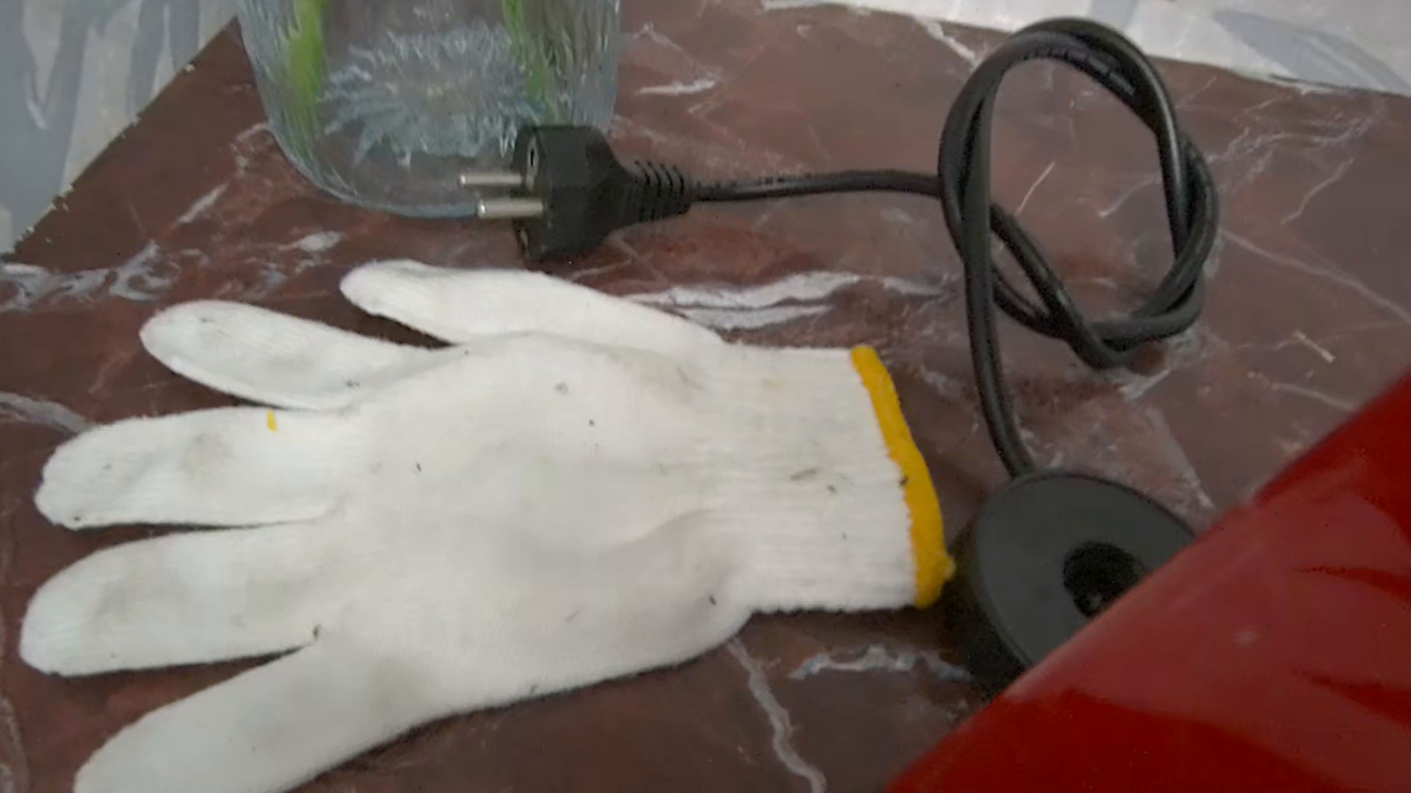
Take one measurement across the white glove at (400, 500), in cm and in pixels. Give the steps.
True size ≈ 21.2 cm
Edge pixels: (26, 613), (878, 356)
Size in the image = √((878 − 26)² + (613 − 356)²) = 890 px
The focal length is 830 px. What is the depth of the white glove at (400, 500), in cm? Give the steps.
Depth = focal length × true size / size in the image = 830 × 21.2 / 890 = 19.8 cm
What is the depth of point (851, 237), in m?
0.275
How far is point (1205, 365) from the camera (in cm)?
24.7
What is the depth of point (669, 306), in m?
0.251
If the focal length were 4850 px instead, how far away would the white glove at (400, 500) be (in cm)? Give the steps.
Depth = focal length × true size / size in the image = 4850 × 21.2 / 890 = 115.5 cm
